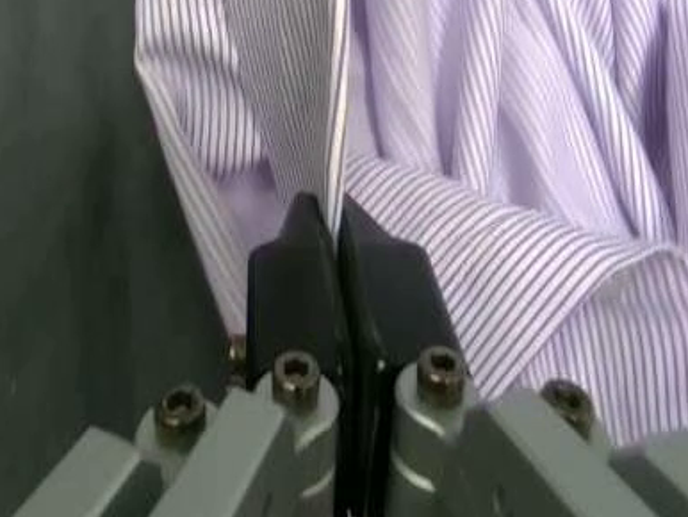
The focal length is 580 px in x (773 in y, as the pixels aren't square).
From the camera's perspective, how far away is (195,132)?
0.530 ft

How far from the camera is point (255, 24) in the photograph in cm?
14.7

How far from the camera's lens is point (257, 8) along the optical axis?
0.145m

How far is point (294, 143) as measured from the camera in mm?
149

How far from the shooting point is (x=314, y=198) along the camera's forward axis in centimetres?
13.9
